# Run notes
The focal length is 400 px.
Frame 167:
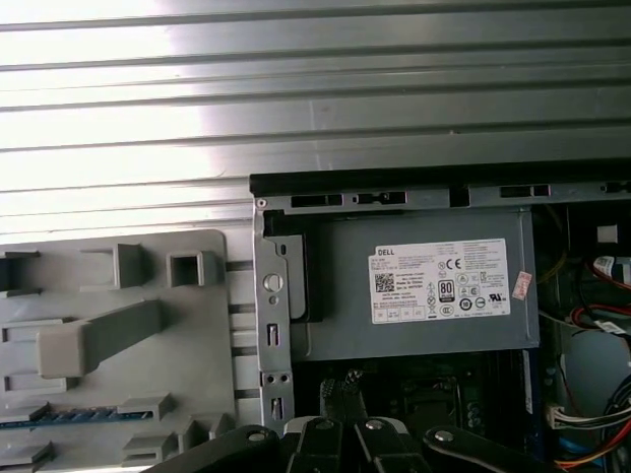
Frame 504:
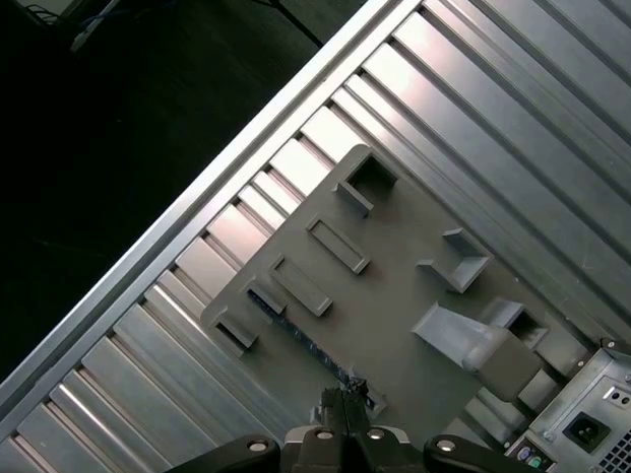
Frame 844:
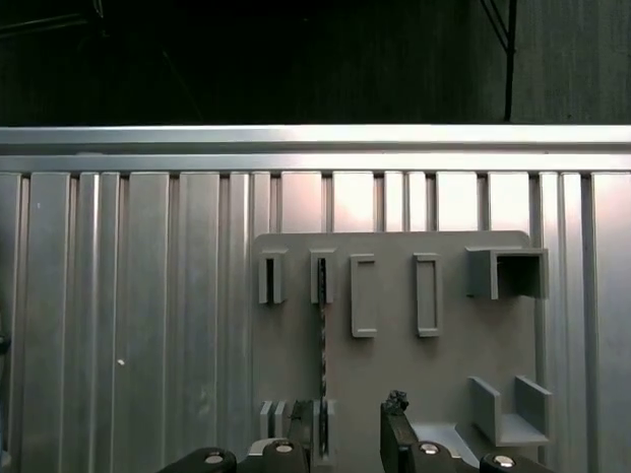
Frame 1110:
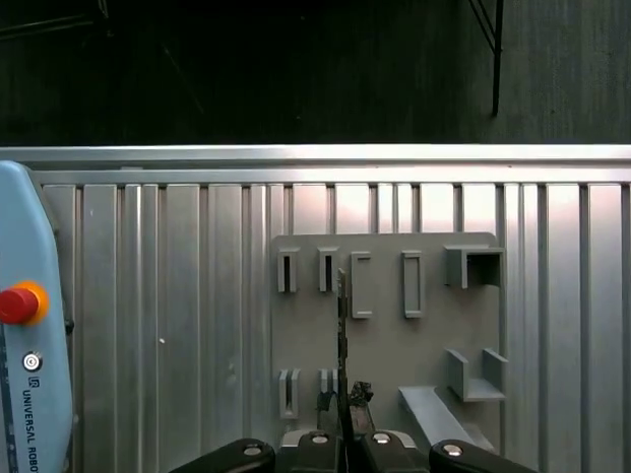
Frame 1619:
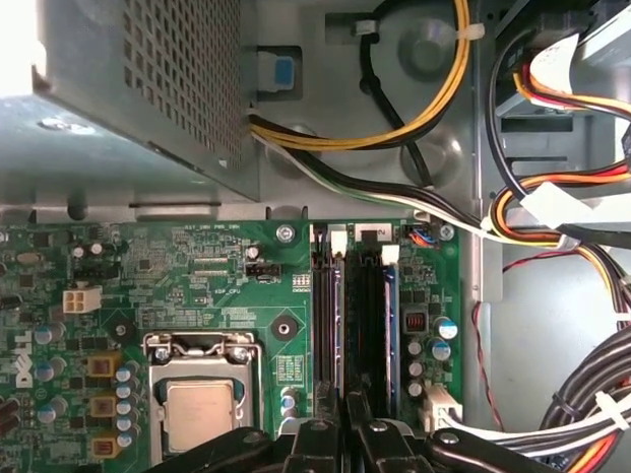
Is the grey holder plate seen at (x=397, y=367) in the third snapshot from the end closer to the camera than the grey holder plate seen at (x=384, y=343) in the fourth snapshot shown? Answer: Yes.
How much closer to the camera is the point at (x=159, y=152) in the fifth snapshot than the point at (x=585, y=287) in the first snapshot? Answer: 10.5 inches.
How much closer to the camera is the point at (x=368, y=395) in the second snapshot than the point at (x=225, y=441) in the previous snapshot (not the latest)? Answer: 2.2 inches.
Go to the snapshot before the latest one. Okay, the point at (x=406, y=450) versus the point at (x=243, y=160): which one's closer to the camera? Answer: The point at (x=406, y=450).
